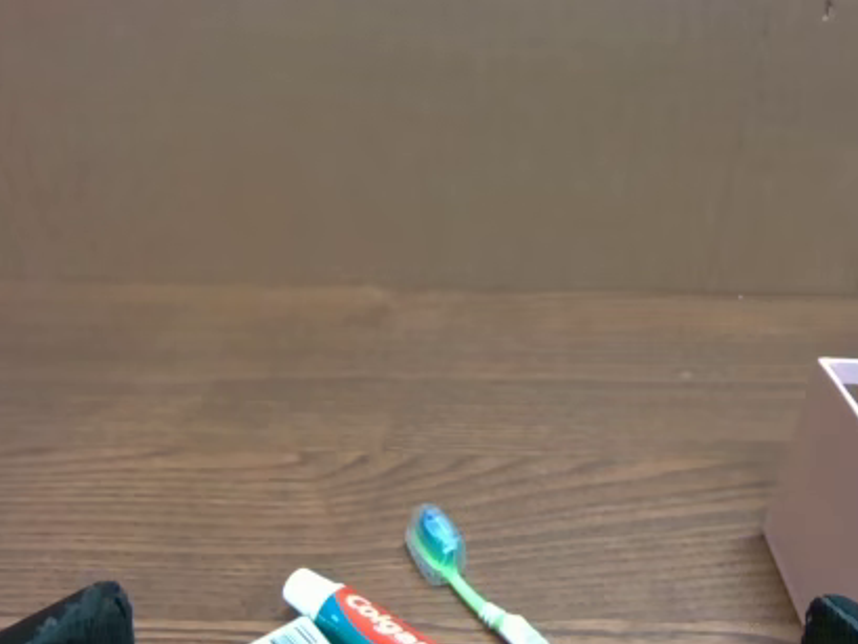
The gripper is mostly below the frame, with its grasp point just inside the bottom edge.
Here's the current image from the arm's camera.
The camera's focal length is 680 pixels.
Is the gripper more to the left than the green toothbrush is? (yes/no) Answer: no
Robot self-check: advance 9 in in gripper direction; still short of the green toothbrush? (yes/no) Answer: no
